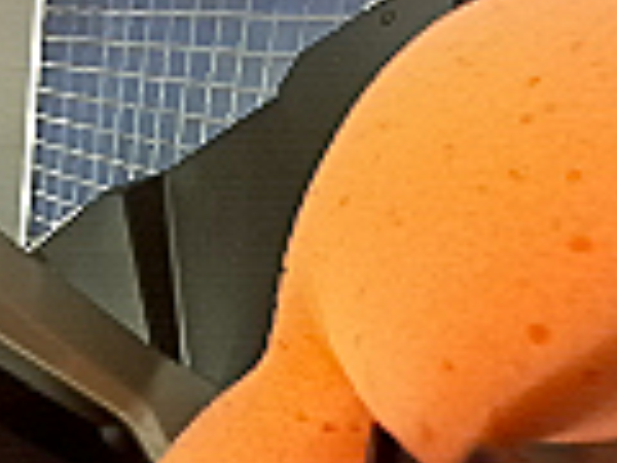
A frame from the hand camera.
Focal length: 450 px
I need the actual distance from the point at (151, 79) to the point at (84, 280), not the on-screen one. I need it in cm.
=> 44.7
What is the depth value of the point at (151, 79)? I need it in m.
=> 0.774
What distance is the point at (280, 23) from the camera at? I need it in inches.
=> 25.2
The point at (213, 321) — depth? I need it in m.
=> 0.392
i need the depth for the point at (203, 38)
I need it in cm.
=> 71.1
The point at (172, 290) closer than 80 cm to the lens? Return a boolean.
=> True
